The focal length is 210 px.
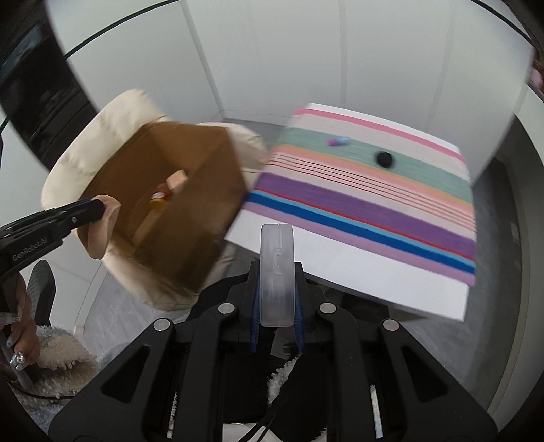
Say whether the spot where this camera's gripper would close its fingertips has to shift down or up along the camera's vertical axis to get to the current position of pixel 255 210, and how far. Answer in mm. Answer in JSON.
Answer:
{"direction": "up", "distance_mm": 46}

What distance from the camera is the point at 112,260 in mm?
356

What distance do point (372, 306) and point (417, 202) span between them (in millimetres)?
253

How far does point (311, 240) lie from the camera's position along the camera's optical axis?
0.40 m

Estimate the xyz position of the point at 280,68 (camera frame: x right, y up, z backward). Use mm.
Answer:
(41, 783, -924)

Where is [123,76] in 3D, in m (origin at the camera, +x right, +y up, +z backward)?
(-0.736, 0.683, -0.659)

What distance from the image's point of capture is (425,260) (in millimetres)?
332

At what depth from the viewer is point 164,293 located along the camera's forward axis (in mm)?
350

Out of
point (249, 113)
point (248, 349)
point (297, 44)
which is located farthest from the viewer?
point (249, 113)

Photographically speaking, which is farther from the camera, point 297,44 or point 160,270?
point 297,44

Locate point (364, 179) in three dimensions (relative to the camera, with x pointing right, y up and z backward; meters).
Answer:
(0.213, 0.083, -0.451)

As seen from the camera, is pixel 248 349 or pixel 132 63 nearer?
pixel 248 349

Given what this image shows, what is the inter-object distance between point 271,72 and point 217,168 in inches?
37.28

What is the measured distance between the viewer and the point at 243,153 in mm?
536

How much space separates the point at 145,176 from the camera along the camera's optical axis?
0.51 meters

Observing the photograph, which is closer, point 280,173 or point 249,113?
point 280,173

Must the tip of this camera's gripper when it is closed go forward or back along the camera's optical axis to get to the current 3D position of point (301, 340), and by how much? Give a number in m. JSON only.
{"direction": "back", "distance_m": 0.063}

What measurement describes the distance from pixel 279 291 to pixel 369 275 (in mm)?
298

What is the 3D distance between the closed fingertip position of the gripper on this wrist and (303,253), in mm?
269

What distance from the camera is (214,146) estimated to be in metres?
0.33

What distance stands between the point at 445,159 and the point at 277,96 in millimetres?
976

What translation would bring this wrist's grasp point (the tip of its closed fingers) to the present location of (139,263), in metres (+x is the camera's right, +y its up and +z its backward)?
(-0.192, -0.033, -0.121)

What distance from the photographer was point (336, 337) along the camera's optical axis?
6.1 centimetres

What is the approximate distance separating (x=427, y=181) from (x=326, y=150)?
281mm

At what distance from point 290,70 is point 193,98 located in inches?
25.56

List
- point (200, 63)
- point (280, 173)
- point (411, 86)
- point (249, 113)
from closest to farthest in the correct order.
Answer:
point (280, 173), point (411, 86), point (200, 63), point (249, 113)

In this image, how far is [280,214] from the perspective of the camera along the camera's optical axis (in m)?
0.44
